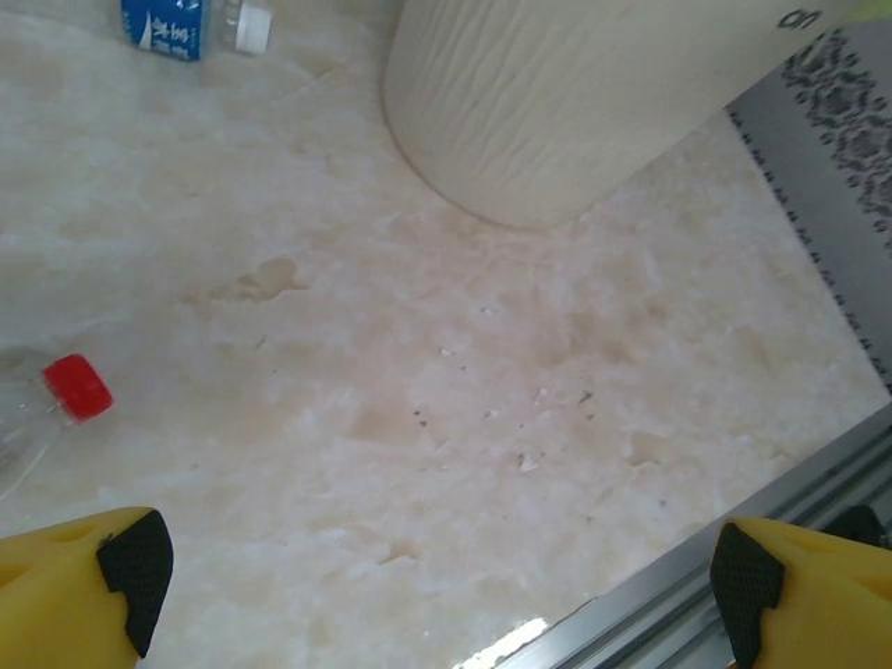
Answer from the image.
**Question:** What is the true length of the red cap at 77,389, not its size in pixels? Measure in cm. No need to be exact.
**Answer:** 3 cm.

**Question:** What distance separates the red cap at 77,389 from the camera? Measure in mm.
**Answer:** 258 mm.

